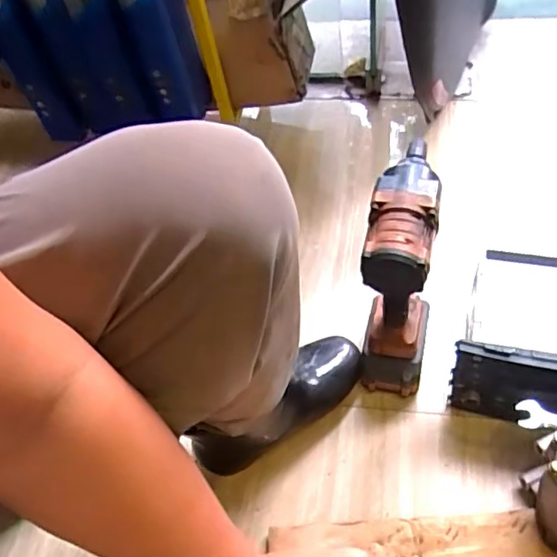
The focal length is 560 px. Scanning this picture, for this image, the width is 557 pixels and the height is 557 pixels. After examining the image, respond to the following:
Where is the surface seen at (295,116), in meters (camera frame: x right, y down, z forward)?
(0.045, -0.356, 1.299)

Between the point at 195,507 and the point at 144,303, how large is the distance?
0.420 feet

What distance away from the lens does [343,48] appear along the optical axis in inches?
55.29

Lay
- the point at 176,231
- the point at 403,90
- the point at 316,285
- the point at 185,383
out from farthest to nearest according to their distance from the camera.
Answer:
the point at 403,90 → the point at 316,285 → the point at 185,383 → the point at 176,231

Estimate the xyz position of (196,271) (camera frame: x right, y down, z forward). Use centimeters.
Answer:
(-4.2, -0.2, 30.1)

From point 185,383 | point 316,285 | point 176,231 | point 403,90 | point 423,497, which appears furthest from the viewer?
point 403,90

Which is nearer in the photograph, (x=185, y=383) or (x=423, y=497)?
(x=185, y=383)

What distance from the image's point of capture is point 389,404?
0.739 metres

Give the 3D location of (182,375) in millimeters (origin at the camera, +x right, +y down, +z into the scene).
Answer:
(-57, 61, 346)

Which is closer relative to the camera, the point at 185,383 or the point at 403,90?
the point at 185,383

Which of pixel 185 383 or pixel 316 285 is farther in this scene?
pixel 316 285

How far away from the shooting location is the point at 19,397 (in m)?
0.258

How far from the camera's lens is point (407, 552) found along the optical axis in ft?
2.003

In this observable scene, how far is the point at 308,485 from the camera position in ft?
2.234

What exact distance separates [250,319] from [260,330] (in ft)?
0.047

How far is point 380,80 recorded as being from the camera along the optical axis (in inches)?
46.08

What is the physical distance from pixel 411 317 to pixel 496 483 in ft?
0.740

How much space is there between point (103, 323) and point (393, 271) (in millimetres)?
325

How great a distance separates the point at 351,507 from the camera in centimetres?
65.5

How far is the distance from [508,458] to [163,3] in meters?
0.762

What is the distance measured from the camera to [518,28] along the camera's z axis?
1.374m

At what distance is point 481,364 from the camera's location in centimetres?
64.3

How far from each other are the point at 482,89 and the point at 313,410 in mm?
845
